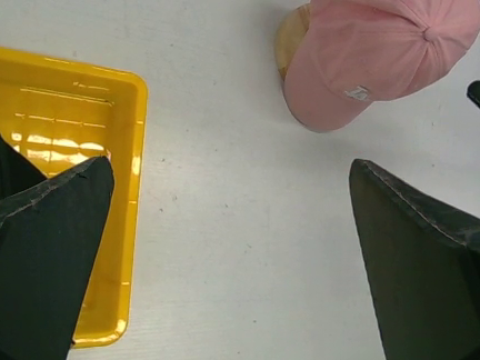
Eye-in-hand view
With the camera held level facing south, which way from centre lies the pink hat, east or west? west
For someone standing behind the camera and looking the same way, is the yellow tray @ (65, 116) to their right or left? left
